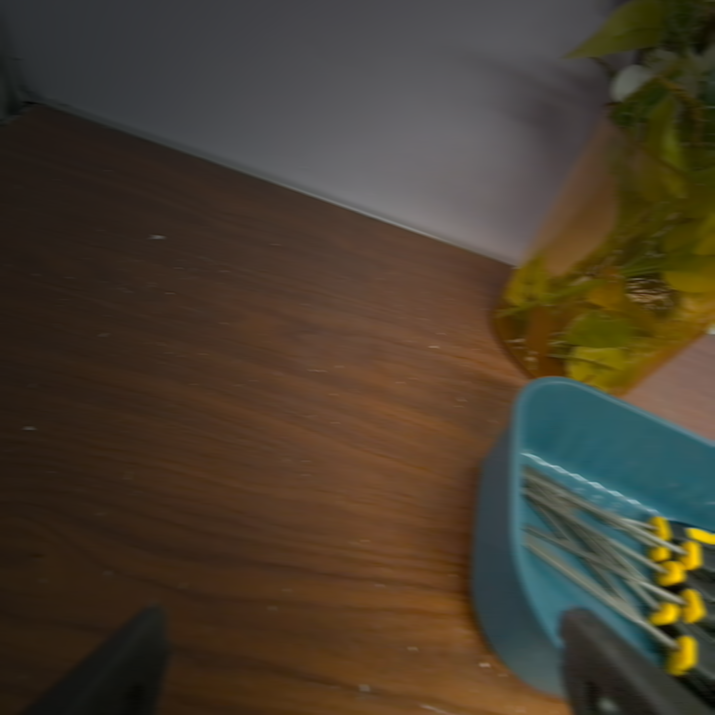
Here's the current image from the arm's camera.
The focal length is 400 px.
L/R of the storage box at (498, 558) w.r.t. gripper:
right
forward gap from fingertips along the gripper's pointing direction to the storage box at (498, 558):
6.9 centimeters
